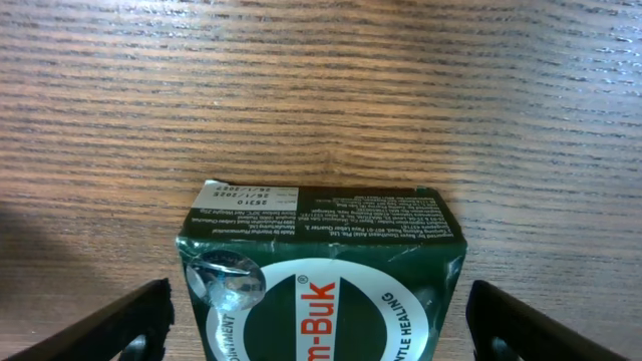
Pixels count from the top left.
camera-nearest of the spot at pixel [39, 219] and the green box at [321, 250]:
green box at [321, 250]
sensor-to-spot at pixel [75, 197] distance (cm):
9
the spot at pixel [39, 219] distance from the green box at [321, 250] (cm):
9
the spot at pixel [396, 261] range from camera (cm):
7
